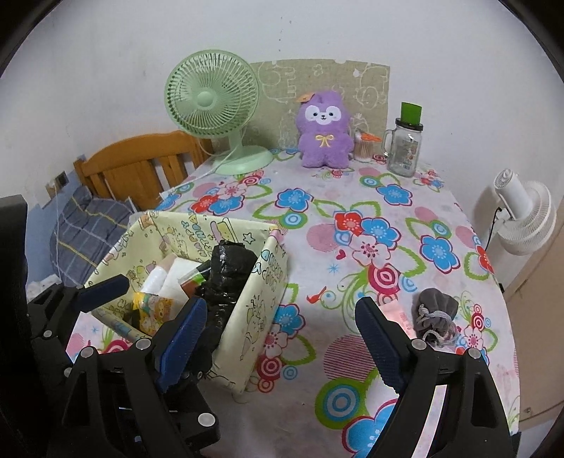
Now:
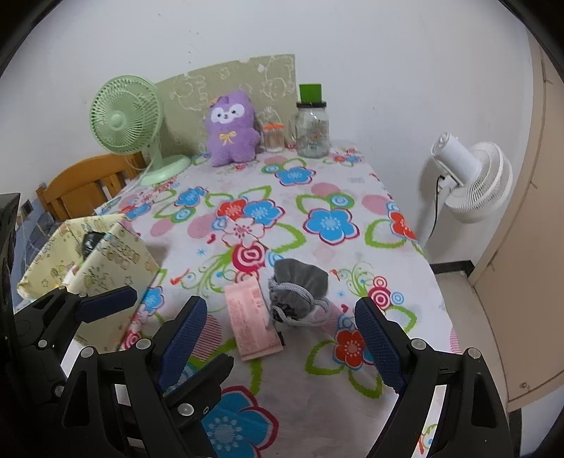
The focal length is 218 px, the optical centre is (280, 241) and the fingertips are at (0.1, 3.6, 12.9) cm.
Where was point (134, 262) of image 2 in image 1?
[279, 281]
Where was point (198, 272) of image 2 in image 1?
[337, 290]
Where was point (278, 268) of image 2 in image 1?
[428, 297]
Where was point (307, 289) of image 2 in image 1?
[450, 316]
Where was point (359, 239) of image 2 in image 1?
[460, 269]
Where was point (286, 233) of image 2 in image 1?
[408, 257]
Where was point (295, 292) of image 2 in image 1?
[445, 319]
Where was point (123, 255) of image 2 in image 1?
[274, 275]
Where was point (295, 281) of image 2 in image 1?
[441, 309]
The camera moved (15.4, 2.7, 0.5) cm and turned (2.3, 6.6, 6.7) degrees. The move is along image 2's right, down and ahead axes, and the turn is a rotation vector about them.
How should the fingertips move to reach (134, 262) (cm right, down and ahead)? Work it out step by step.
In image 1: (279, 281)
Lens distortion: too large to triangulate
Estimated depth ≈ 21.9 cm
Right of the camera ≈ -17.6 cm
Down from the camera ≈ 2.6 cm
From the fingertips = (right, down, depth) − fingertips = (-17.6, 2.6, 21.9) − (0.1, 3.6, 12.9) = (-17.7, -1.0, 9.0) cm
Between the fingers? no
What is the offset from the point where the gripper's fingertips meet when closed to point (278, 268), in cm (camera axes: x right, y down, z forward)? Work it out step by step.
In image 1: (428, 297)
Lens distortion: too large to triangulate
Estimated depth ≈ 21.3 cm
Right of the camera = (x − centre x) × depth ÷ focal length = (278 − 280) × 21.3 ÷ 218 = -0.2 cm
Down from the camera = (y − centre y) × depth ÷ focal length = (268 − 241) × 21.3 ÷ 218 = 2.6 cm
From the fingertips = (right, down, depth) − fingertips = (-0.2, 2.6, 21.3) − (0.1, 3.6, 12.9) = (-0.3, -1.0, 8.4) cm
Between the fingers? no
